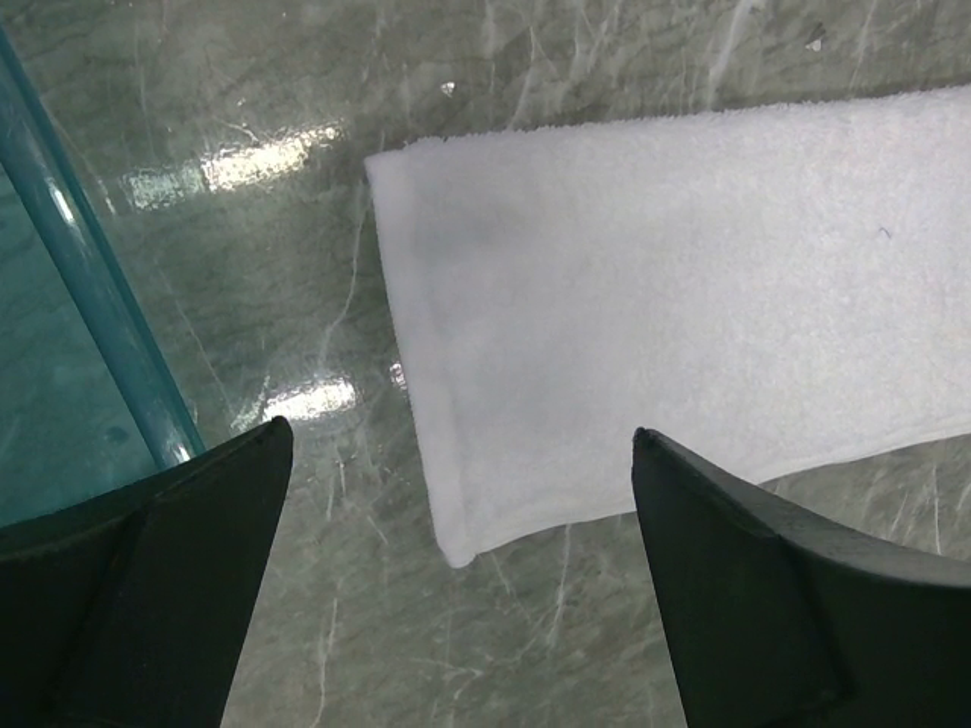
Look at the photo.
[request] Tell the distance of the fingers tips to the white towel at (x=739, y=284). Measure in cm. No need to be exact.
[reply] Around 22 cm to the white towel at (x=739, y=284).
